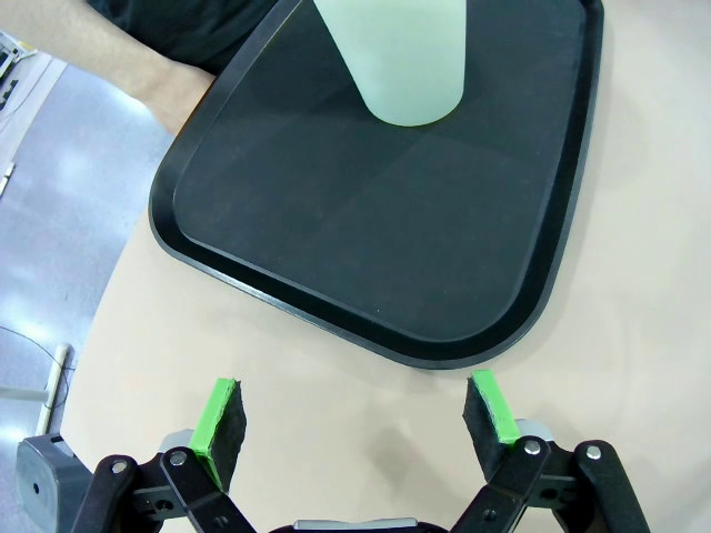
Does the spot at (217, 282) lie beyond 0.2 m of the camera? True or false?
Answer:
true
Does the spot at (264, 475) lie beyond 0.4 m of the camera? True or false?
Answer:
false
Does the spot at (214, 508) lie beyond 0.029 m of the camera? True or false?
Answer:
true
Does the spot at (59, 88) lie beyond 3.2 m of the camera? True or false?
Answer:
false
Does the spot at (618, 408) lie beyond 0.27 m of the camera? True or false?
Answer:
false
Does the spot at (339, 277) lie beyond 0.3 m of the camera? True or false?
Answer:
false
